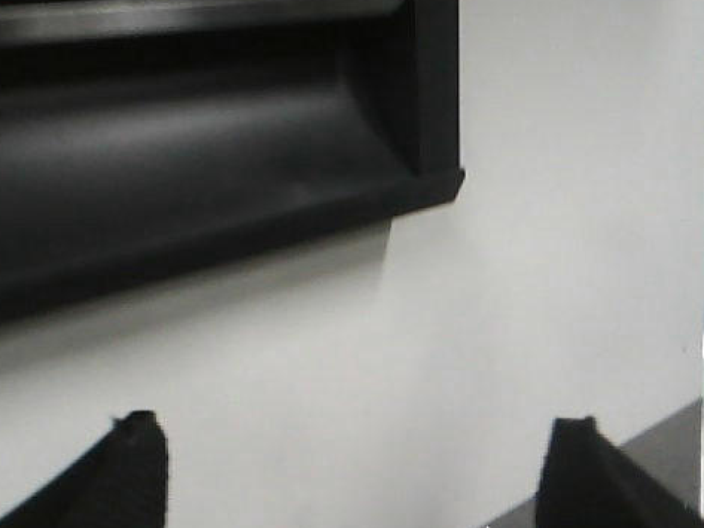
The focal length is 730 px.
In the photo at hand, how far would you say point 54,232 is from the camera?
349 millimetres

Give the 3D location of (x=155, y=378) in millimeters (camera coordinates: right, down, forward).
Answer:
(-120, 70, 452)

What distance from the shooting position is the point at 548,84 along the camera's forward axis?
0.586 m

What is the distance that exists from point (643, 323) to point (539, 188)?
21.3 cm

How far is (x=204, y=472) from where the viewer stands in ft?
1.585

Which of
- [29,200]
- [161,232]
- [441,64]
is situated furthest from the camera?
[441,64]

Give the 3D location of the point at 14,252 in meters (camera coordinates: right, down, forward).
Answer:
(-0.154, -0.005, 0.339)

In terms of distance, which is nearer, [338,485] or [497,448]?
[338,485]

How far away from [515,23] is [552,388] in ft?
1.049

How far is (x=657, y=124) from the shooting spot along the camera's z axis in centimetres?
67.2

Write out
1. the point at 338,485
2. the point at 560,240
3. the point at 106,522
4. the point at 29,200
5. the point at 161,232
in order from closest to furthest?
1. the point at 106,522
2. the point at 29,200
3. the point at 161,232
4. the point at 338,485
5. the point at 560,240

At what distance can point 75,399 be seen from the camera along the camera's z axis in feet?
1.401

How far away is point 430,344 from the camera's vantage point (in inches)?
22.48

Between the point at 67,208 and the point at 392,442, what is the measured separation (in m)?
0.317

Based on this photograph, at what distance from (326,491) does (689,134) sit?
477 mm

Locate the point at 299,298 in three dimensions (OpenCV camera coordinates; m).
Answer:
(-0.035, 0.023, 0.498)

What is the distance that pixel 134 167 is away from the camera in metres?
0.374

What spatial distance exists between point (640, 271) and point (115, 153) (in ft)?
1.703

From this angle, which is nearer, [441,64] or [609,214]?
[441,64]

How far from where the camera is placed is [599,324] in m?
0.682

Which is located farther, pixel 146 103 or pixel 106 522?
pixel 146 103

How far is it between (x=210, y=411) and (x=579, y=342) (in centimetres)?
35.9

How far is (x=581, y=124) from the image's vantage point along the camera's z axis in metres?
0.617
